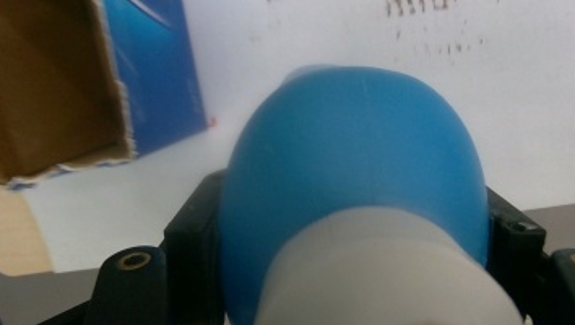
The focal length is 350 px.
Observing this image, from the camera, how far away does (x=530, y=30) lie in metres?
0.342

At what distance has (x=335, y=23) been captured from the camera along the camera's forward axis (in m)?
0.350

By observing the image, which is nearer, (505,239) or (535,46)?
(505,239)

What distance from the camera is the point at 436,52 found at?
1.151 feet

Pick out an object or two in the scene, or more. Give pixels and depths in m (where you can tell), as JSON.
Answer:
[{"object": "bottle", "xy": [354, 168]}, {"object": "open cardboard box", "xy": [39, 77], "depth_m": 0.274}]

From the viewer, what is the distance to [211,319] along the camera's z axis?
0.078 meters

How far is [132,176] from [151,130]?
17.4 cm

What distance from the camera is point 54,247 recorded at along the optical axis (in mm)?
415

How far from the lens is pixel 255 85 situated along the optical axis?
365 mm

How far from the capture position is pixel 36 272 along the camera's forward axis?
430mm

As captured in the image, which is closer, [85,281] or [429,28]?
[429,28]

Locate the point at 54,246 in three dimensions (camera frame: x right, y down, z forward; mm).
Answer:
(-269, 97, 415)

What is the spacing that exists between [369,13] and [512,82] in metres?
0.164

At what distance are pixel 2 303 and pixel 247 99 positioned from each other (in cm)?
39.6

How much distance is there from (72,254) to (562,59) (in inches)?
22.66

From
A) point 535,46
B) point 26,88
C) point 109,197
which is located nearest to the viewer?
point 26,88

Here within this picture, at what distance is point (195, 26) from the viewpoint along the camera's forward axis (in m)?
0.356

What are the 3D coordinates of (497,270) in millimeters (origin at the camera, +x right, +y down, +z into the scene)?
(49, 25, 80)
